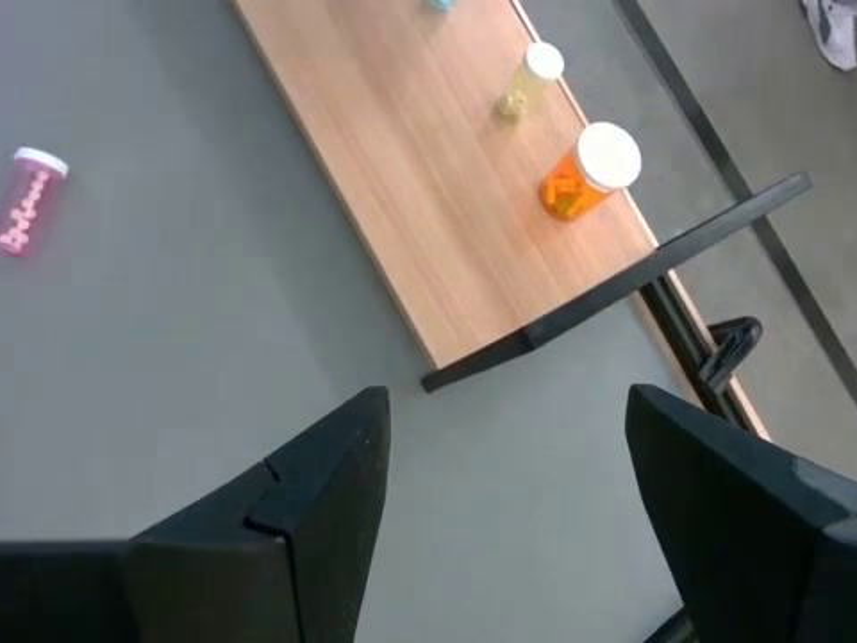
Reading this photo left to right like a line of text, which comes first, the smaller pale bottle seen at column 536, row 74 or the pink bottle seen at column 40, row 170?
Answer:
the pink bottle
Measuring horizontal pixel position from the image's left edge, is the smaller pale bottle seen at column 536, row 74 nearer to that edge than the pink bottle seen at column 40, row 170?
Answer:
no
